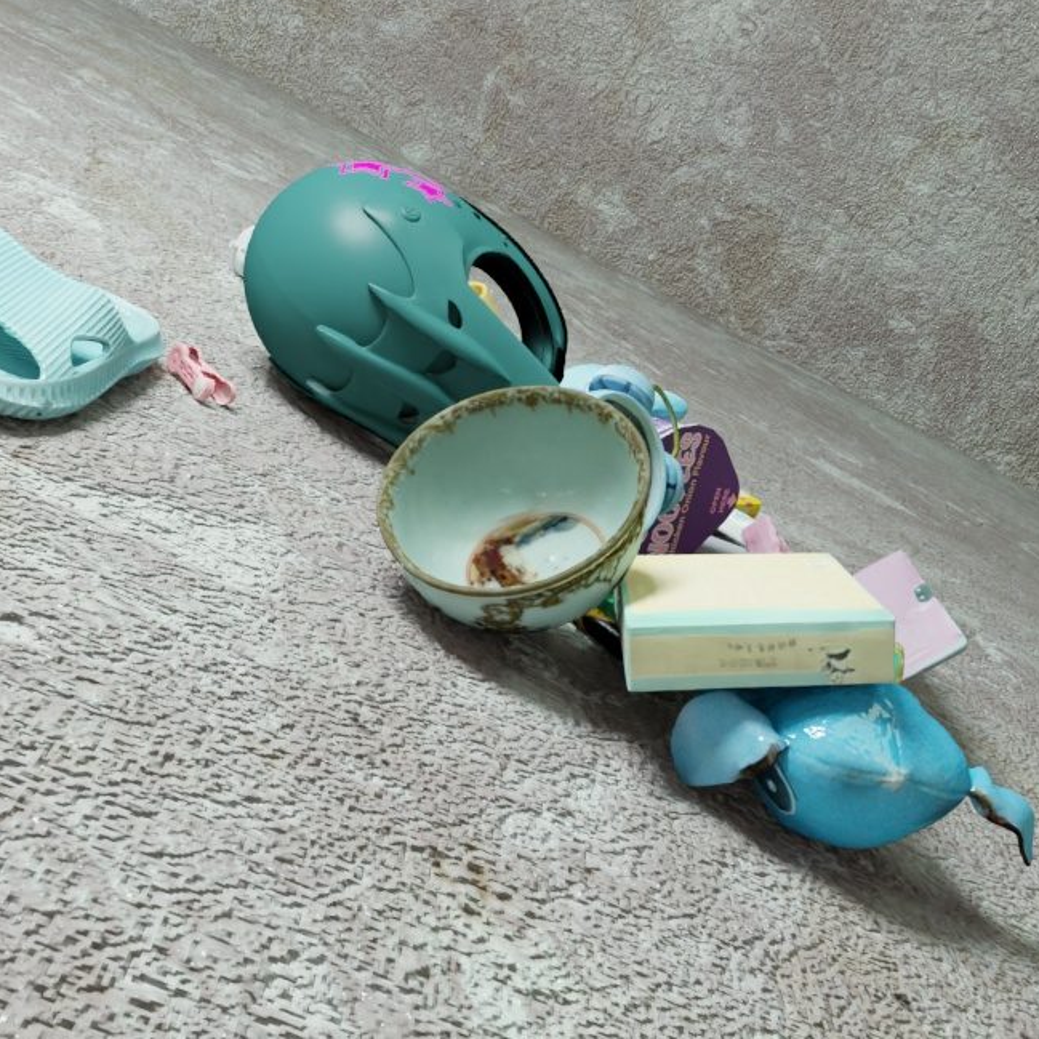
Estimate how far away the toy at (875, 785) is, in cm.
85.3
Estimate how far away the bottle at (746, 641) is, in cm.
98.6
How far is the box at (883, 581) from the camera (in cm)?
113.7
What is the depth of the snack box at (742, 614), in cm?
85.8
